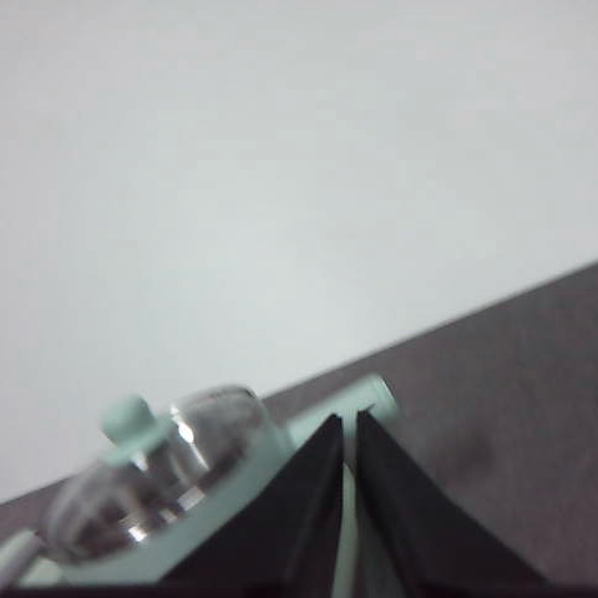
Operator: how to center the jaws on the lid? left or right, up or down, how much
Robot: 11.9cm to the left, then 16.3cm down
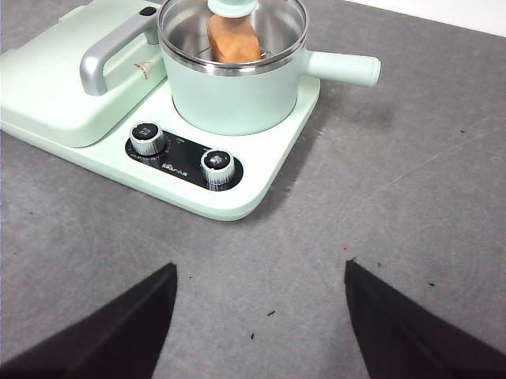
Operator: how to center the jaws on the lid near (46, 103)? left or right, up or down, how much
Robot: 22.5cm to the left, then 2.0cm up
